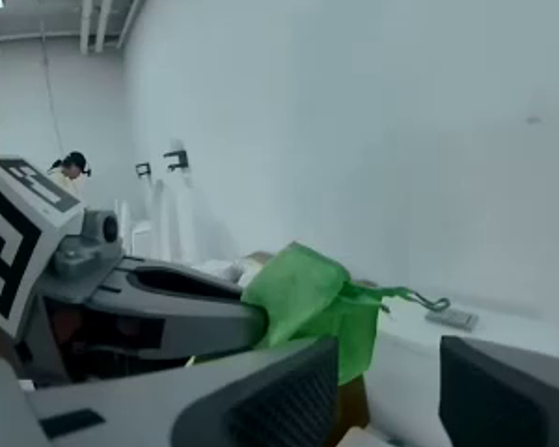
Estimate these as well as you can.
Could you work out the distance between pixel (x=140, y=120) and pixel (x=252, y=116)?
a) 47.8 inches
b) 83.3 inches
b)
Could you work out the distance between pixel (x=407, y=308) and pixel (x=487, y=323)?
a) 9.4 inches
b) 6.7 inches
b)
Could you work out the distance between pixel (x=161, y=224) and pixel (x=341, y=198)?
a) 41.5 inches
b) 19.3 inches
a)
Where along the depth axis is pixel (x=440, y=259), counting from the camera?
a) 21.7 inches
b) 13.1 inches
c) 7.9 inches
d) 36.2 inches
a)
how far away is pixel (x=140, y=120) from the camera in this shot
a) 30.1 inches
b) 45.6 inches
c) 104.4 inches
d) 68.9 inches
c)
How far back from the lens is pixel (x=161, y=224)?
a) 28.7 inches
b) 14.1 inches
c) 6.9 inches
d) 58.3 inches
d)
